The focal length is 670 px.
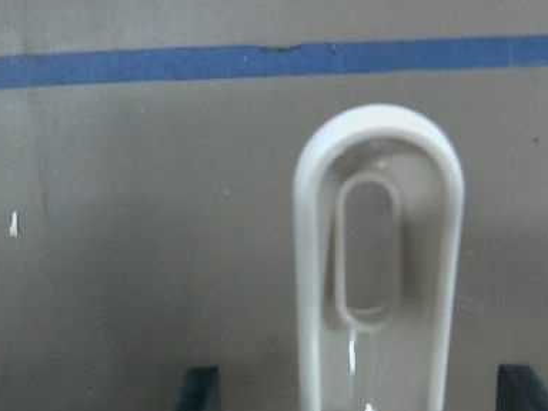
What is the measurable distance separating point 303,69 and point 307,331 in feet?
0.28

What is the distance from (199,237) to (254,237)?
18 millimetres

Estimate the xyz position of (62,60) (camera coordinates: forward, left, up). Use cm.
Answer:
(21.6, 6.7, 4.6)

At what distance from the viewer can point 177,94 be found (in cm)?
21.6

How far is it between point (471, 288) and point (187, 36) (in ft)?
0.41

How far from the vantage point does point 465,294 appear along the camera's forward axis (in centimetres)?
21.9

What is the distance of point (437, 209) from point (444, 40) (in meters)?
0.05

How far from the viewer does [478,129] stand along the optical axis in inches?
8.43

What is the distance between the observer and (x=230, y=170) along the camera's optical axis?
0.22 meters

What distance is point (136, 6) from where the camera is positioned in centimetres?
21.4

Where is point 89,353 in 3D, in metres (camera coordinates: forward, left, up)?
(0.224, 0.061, -0.049)

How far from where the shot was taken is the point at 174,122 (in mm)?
217

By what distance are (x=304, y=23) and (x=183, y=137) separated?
0.05 m

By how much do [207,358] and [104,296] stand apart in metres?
0.04

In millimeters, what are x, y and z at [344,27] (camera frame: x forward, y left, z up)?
(213, -23, 56)

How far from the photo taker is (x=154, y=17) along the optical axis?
0.702 ft

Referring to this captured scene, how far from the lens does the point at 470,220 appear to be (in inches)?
8.53

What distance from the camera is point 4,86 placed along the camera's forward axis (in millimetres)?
217
